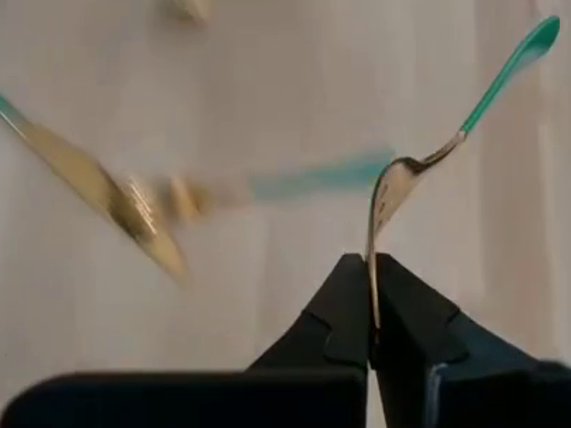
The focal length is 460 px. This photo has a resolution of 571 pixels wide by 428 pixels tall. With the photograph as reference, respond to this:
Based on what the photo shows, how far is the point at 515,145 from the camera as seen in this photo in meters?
0.312

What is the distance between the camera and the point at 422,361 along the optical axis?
62 mm

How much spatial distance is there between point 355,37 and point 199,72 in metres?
0.110

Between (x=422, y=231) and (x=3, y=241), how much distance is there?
242 mm

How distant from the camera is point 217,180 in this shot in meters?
0.281

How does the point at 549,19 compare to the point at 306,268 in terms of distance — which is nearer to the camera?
the point at 306,268

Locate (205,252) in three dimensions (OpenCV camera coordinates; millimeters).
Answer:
(-46, 22, 271)

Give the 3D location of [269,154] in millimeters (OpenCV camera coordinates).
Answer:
(-9, -38, 289)

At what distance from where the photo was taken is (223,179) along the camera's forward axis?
0.282m

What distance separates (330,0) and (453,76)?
0.336 ft

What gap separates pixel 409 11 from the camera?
325 mm

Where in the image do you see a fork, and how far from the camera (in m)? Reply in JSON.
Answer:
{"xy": [457, 134], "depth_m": 0.308}

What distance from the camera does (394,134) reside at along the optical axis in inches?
11.89

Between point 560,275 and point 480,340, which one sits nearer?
point 480,340

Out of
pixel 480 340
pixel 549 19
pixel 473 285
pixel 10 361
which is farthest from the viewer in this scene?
pixel 549 19

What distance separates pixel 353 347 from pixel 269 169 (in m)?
0.228

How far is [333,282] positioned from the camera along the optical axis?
0.087 meters

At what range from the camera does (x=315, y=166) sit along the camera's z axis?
0.291 metres
